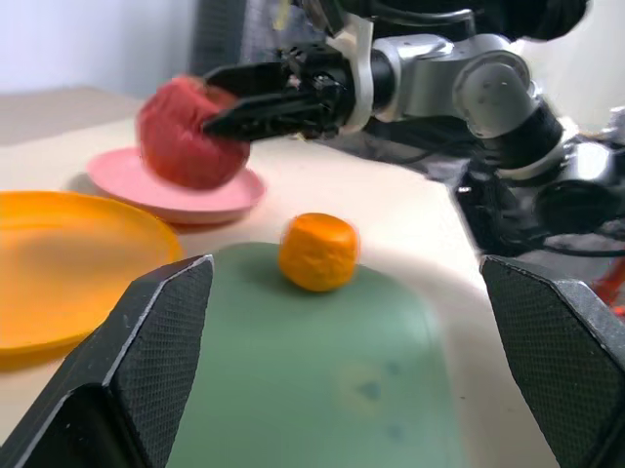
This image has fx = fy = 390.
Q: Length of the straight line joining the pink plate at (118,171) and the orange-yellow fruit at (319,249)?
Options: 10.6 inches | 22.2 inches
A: 10.6 inches
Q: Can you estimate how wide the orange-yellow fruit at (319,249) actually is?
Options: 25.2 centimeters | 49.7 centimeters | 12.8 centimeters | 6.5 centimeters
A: 6.5 centimeters
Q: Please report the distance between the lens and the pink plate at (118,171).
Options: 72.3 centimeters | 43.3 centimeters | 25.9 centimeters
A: 43.3 centimeters
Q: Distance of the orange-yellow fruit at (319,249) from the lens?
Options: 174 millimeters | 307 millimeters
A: 307 millimeters
